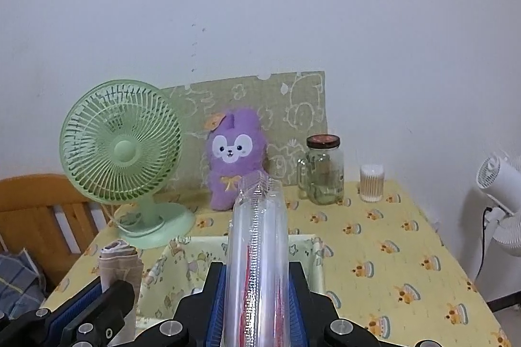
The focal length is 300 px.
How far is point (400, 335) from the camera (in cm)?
29.9
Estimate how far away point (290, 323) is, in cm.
9.0
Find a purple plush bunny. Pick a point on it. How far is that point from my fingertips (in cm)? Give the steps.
Where the fingertips would meet: at (256, 278), depth ≈ 12.9 cm
Purple plush bunny: at (236, 144), depth ≈ 62.1 cm
Forward = object depth - fingertip depth = 62.1 - 12.9 = 49.2 cm
Right of the fingertips ≈ -3.8 cm
Down from the fingertips ≈ -14.8 cm
Total distance = sqrt(forward^2 + right^2 + down^2) = sqrt(49.2^2 + (-3.8)^2 + (-14.8)^2) = 51.5 cm
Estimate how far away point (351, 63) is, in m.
0.603
